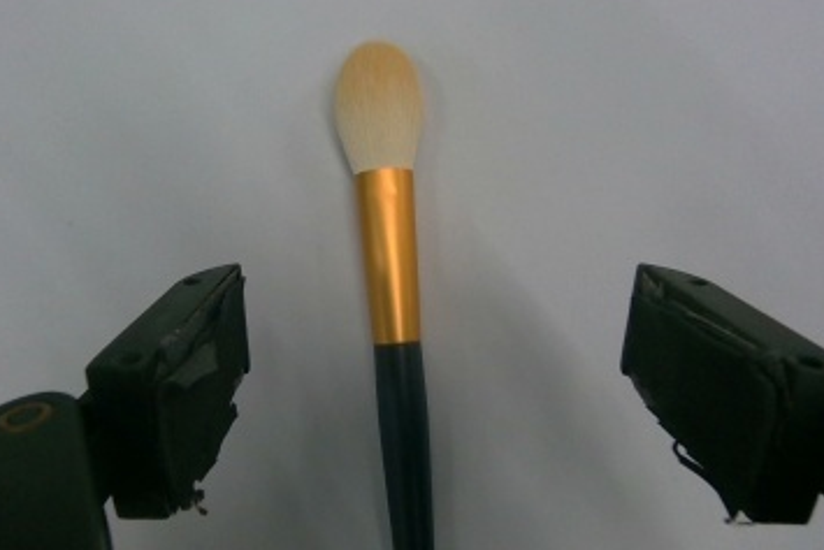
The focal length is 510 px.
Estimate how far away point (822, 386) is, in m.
0.060
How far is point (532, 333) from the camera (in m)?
0.139
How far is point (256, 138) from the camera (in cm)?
14.5
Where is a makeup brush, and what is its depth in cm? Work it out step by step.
Pixel: (377, 91)
Opposite edges: (376, 42), (389, 506)
Size in pixels = √((389 - 376)² + (506 - 42)²) = 464 px
Actual size ≈ 12.2 cm
Depth = focal length × actual size / size in pixels = 510 × 12.2 / 464 = 13.4 cm
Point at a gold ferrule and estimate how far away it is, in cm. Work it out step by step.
Pixel: (384, 184)
Opposite edges: (383, 168), (399, 341)
Size in pixels = √((399 - 383)² + (341 - 168)²) = 174 px
Actual size ≈ 4.5 cm
Depth = focal length × actual size / size in pixels = 510 × 4.5 / 174 = 13.2 cm
